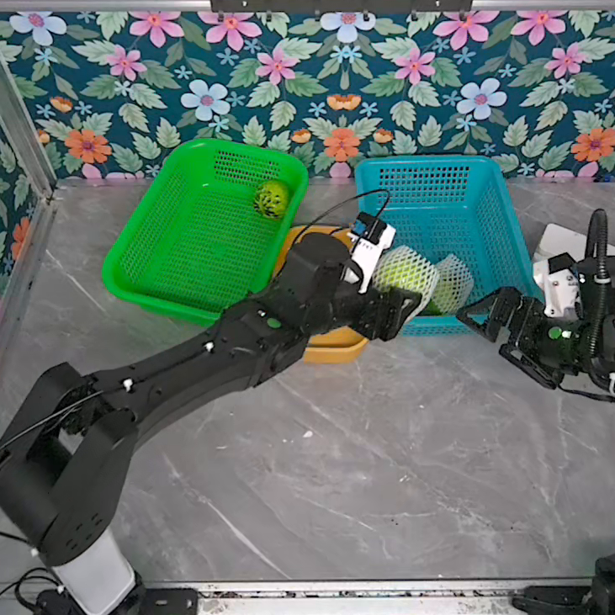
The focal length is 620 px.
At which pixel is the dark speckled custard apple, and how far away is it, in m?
(270, 200), 1.111 m
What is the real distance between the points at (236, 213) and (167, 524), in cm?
55.3
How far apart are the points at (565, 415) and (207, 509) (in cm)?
54.1
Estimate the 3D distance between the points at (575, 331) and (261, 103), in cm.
68.9
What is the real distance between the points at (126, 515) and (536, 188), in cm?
93.6
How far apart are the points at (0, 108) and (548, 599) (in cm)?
112.8
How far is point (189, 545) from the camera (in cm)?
81.8
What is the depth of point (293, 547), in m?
0.81
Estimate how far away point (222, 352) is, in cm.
58.8
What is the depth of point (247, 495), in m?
0.85
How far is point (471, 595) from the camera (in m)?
0.78
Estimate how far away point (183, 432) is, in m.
0.90
